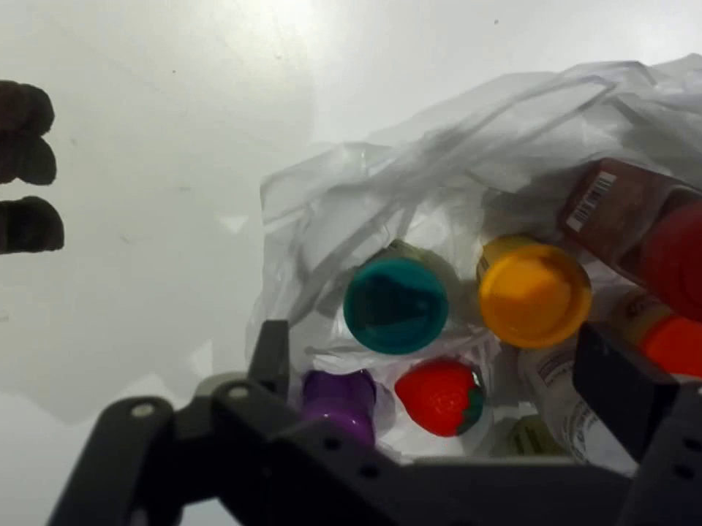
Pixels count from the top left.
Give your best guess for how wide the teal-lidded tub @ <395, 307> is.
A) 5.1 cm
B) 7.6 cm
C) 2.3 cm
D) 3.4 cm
A)
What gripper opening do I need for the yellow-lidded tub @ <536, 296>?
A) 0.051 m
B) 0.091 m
A)
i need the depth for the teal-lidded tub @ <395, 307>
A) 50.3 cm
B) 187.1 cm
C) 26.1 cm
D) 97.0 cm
C)
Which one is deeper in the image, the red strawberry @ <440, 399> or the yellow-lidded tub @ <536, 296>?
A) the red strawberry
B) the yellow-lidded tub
A)
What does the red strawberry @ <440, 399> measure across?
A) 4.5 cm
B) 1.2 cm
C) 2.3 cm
A)
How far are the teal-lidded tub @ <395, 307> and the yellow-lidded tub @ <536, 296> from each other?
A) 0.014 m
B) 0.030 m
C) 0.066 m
C)
